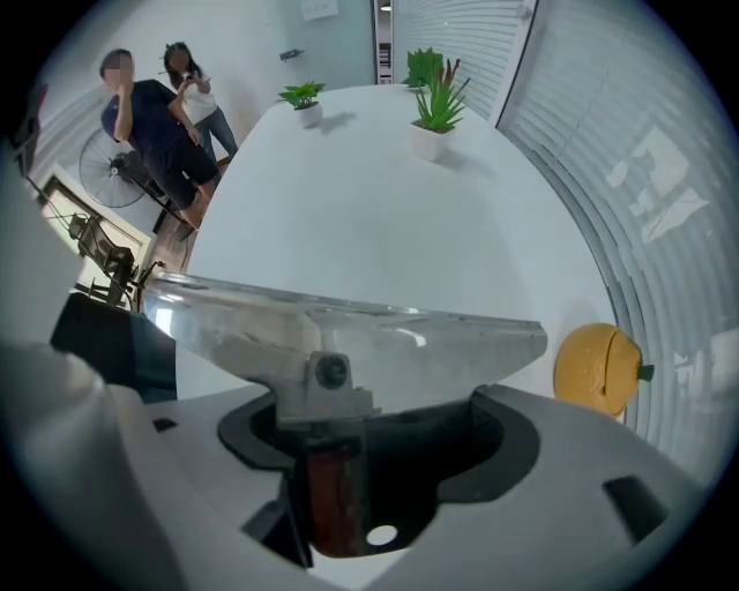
the surface at (303, 155) vs the surface at (460, 162), which is further away The surface at (303, 155).
the surface at (340, 202) vs the surface at (485, 255), which is further away The surface at (340, 202).
the surface at (361, 185) vs the surface at (498, 239), which is further away The surface at (361, 185).
I want to know how far the surface at (338, 230) is from the camera. Approx. 0.170 m.
what's the real distance the surface at (460, 162) to the surface at (303, 155) Approx. 0.238 m.
